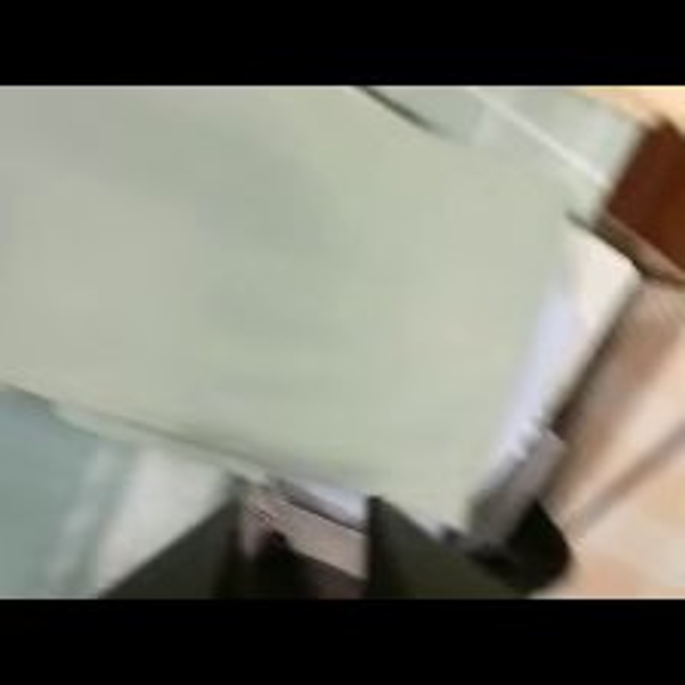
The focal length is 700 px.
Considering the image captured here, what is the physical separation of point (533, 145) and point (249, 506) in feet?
0.864

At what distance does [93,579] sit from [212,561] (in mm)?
316

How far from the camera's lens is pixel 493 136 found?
383mm

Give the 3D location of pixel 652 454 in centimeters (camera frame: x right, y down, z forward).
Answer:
(24.6, 5.1, 48.6)

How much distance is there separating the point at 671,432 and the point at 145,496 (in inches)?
13.95

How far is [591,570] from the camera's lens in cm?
51.4

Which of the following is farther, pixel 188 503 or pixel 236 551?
pixel 188 503

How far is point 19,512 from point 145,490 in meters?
0.075

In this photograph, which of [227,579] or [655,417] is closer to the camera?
[227,579]

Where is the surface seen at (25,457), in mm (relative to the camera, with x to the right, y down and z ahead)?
(-158, 45, 408)

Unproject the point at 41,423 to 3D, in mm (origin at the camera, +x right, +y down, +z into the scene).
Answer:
(-147, 25, 402)

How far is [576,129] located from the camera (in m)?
0.390

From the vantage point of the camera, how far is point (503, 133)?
383 mm

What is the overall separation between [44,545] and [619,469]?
0.384 m

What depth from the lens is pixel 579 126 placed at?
0.390 m

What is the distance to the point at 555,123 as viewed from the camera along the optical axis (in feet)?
1.270

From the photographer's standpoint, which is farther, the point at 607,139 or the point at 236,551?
the point at 607,139

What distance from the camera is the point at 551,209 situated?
1.260ft

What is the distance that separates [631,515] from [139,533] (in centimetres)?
34.4

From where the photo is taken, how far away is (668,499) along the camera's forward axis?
1.647 feet

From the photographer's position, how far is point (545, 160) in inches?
15.47
